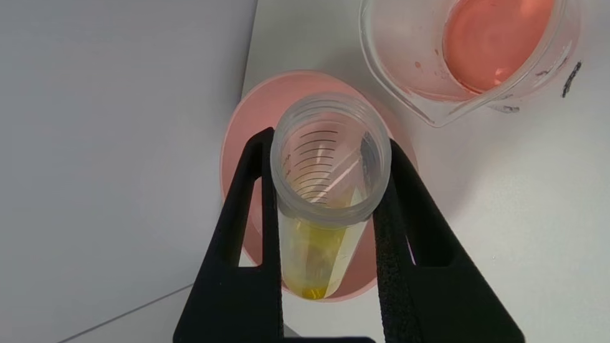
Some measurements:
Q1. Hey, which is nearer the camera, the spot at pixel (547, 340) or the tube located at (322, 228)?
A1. The tube located at (322, 228).

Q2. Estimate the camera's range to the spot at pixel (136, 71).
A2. 0.285 m.

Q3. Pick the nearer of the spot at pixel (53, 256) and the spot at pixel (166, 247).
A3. The spot at pixel (53, 256).

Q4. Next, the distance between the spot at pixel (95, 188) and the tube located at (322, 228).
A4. 0.251 m.

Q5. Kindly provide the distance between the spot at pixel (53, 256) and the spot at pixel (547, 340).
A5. 0.342 m.

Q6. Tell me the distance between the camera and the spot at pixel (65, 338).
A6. 0.323 m.

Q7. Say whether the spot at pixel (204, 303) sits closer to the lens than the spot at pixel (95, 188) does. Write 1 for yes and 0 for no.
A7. 1

